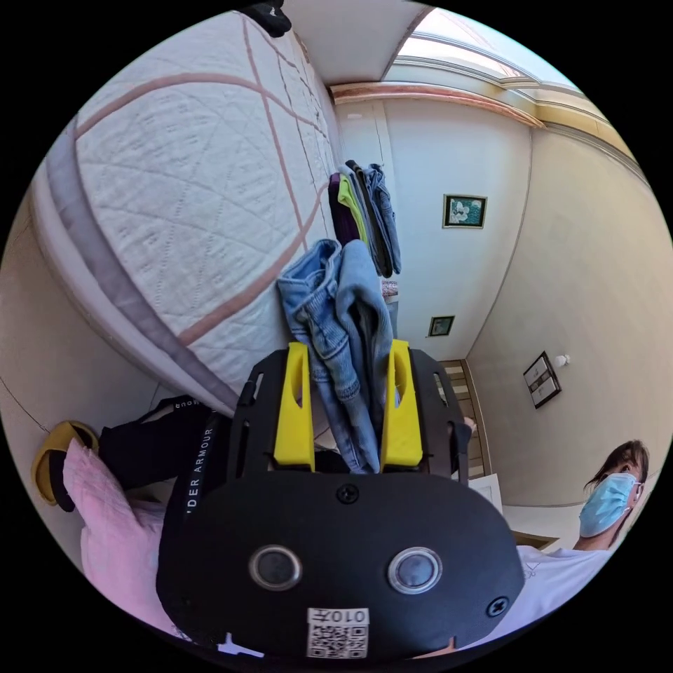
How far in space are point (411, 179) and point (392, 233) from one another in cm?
216.0

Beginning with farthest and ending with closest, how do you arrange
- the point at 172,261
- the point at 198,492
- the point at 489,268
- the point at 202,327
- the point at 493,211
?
the point at 489,268 → the point at 493,211 → the point at 198,492 → the point at 202,327 → the point at 172,261

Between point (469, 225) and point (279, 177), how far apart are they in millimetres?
3161

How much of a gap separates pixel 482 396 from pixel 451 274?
2829 mm

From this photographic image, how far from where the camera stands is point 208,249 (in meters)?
0.13

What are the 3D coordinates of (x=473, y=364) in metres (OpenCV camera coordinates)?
(3.262, 0.514, 4.137)

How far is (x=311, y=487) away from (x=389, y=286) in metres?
3.27

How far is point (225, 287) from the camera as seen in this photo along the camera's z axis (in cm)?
15.3

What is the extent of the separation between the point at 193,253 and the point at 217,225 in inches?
1.18

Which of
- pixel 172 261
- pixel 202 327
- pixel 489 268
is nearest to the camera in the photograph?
pixel 172 261

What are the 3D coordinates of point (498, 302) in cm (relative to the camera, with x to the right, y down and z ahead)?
(305.4, -78.0, 299.7)

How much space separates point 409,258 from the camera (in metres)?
2.77

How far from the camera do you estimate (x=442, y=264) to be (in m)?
2.76

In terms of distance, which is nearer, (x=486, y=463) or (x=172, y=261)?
(x=172, y=261)

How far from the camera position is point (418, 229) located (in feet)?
7.84

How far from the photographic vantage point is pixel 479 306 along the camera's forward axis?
3.29 m

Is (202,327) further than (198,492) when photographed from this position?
No

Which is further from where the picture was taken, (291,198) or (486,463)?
(486,463)

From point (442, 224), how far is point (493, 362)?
286.3 cm

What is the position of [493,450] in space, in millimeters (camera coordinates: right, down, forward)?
(3164, 2213, 2945)

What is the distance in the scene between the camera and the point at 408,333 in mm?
4076

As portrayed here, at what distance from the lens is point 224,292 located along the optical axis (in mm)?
154

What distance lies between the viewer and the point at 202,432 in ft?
1.08
